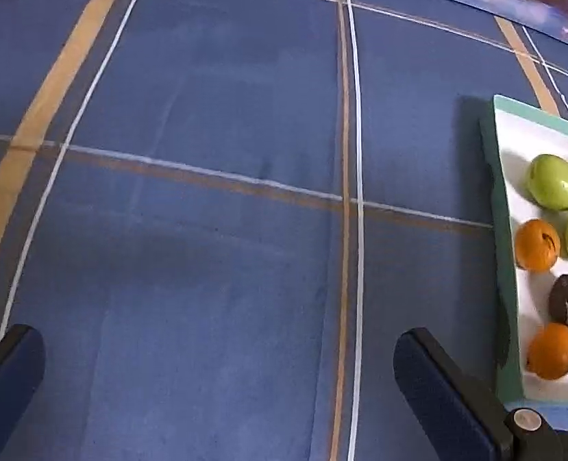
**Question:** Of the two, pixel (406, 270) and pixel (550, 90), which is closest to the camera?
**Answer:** pixel (406, 270)

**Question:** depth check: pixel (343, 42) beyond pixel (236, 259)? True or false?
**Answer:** True

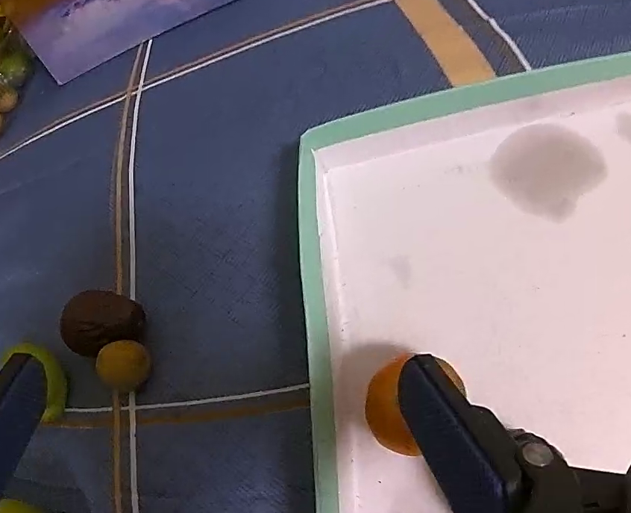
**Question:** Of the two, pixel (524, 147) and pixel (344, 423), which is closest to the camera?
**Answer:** pixel (344, 423)

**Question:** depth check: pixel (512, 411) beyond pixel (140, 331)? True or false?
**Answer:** False

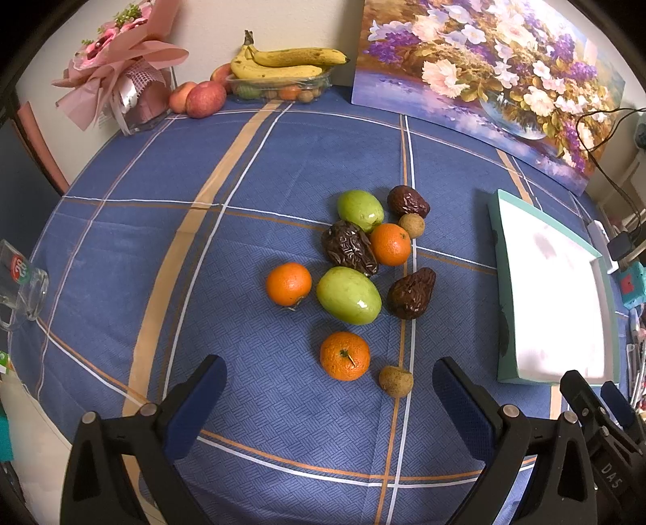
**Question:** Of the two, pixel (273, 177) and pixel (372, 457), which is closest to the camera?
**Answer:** pixel (372, 457)

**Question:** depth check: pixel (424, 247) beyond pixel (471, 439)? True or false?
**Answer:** True

